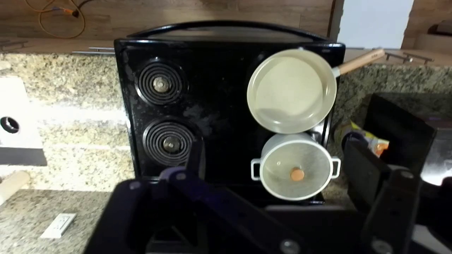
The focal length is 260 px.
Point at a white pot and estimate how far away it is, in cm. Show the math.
Position in the image: (292, 152)
Endpoints: (273, 195), (315, 141)
Span in pixels = sqrt((315 - 273)^2 + (195 - 141)^2) = 68 px
True span: about 24.0 cm
Distance = focal length * true span / span in pixels = 260 * 24.0 / 68 = 91.8 cm
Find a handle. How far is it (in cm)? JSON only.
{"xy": [334, 159], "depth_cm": 90.4}
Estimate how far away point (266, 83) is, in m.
0.75
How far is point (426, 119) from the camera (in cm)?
61.9
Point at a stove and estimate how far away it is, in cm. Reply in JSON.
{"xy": [185, 67], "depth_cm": 72.0}
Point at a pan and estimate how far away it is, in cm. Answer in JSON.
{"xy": [292, 85], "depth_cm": 75.5}
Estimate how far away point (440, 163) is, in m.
0.62
